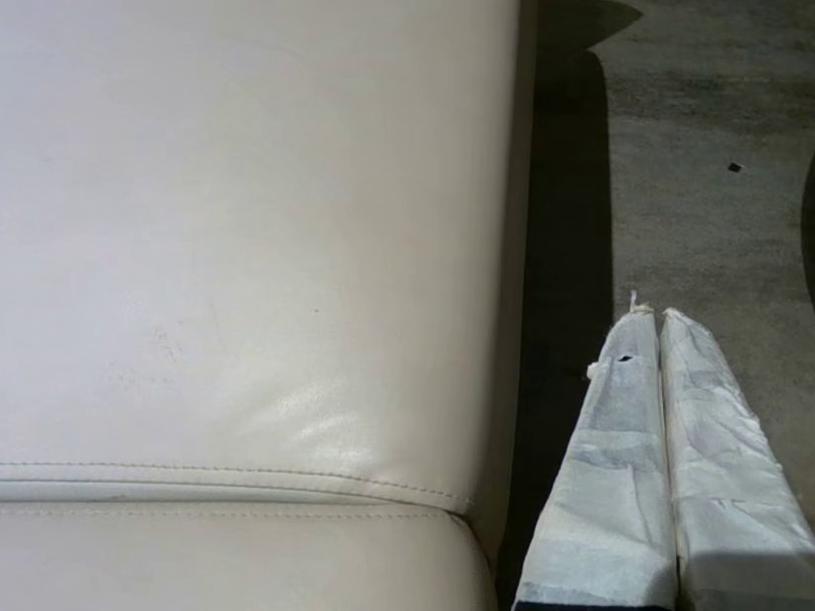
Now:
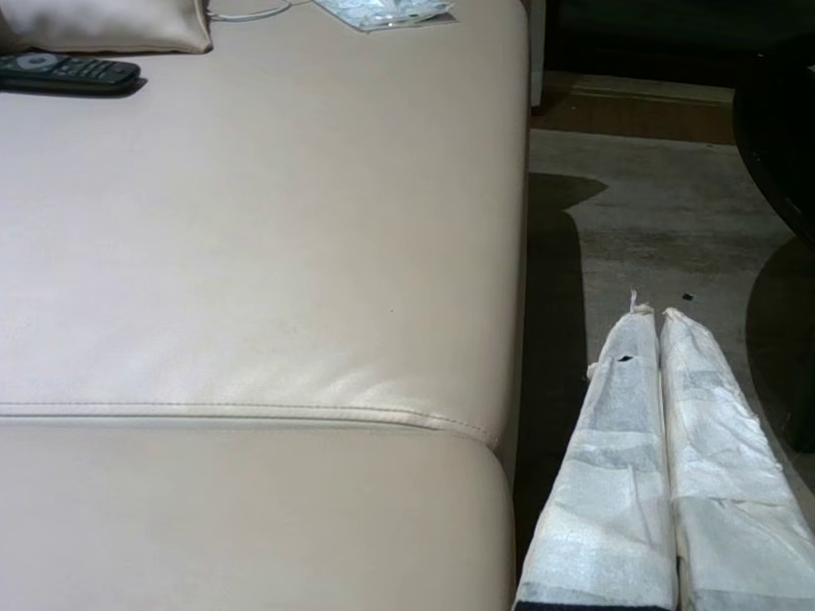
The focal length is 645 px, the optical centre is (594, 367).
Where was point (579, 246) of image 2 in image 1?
[606, 99]
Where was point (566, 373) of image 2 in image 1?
[586, 265]
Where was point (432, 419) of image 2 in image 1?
[372, 490]
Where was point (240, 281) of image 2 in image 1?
[106, 264]
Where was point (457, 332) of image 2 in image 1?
[409, 341]
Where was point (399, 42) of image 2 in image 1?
out of view
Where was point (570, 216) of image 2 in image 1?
[596, 56]
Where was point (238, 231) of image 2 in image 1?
[103, 177]
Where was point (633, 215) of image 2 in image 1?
[673, 53]
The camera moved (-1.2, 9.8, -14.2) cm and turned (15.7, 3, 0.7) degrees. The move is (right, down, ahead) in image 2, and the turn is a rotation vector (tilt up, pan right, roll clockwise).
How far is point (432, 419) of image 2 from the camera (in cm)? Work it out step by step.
Match in image 1: (372, 490)
Lens distortion: small
With the camera's turn undone = (372, 490) rotated by (-15.7, -3, -0.7) degrees = (312, 697)
Shift in y = 697 - 419 = 278 px
Pixels from centre = 697 - 367 = 330 px
Depth = (focal length * move down - pixels from centre * move ahead) / shift = (645 * 9.8 - 330 * (-14.2)) / 278 = (6321 - (-4686)) / 278 = 11007 / 278 = 39.6 cm
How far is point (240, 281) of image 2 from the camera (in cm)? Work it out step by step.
Match in image 1: (106, 264)
Lens distortion: small
With the camera's turn undone = (106, 264) rotated by (-15.7, -3, -0.7) degrees = (53, 448)
Shift in x = 53 - 240 = -187 px
Pixels from centre = 53 - 594 = -541 px
Depth = (focal length * move right - pixels from centre * move ahead) / shift = (645 * (-1.2) - (-541) * (-14.2)) / (-187) = (-774 - 7682.2) / (-187) = -8456.2 / (-187) = 45.2 cm
